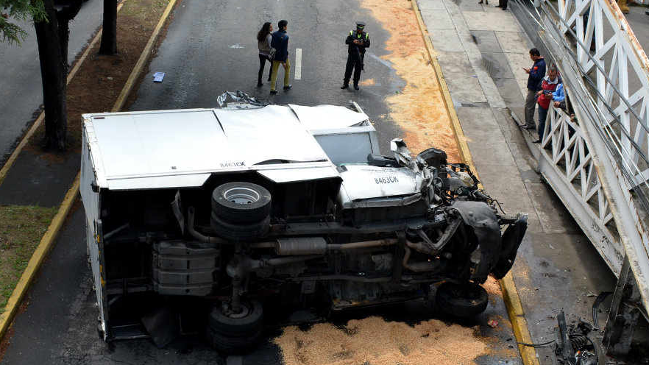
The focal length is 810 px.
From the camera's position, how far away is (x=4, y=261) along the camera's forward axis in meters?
11.8

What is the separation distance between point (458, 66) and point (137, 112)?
440 inches

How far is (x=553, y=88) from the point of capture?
1477 cm

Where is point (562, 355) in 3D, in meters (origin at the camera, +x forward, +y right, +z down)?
(10.65, 3.13, 2.27)

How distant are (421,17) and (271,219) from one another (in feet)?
47.8

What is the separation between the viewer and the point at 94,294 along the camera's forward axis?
445 inches

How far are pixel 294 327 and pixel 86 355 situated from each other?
8.97ft

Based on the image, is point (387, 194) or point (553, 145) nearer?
point (387, 194)

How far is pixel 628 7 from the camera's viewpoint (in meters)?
13.6

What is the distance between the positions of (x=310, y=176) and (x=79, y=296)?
3882mm

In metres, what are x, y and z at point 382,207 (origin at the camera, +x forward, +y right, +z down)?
(10.40, 0.74, 0.33)

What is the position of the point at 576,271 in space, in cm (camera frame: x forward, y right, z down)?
(1263, 391, 138)

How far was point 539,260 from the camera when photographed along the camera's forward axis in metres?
12.9

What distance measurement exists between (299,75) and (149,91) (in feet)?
11.7

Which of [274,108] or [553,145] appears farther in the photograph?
[553,145]

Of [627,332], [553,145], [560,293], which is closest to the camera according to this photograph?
[627,332]

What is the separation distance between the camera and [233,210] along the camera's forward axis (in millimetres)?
9281

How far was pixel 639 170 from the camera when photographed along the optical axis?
952 cm

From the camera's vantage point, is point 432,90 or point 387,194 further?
point 432,90

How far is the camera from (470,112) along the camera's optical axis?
18.0m

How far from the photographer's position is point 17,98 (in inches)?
675

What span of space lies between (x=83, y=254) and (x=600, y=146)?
24.8 feet

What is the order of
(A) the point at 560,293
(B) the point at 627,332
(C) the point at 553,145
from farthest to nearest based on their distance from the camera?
1. (C) the point at 553,145
2. (A) the point at 560,293
3. (B) the point at 627,332
